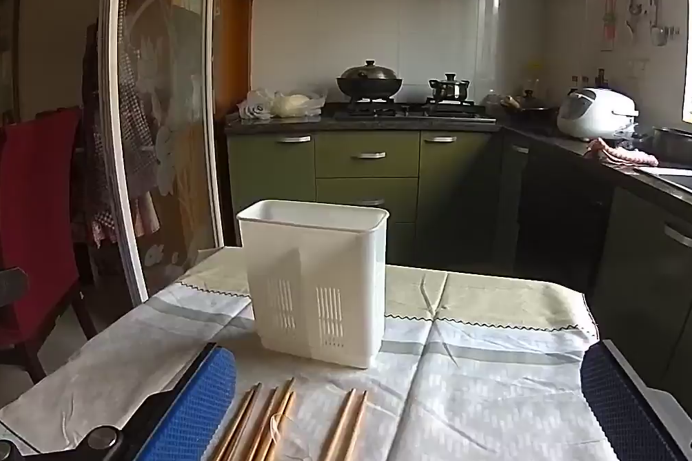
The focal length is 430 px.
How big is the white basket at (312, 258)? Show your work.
Physical size ≈ 16.2 cm
Opposite edges: (306, 356), (313, 203)
Size in pixels = √((313 − 306)² + (356 − 203)²) = 153 px
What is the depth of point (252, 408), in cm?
35.9
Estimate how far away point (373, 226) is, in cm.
37.5
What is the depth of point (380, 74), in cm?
191.5
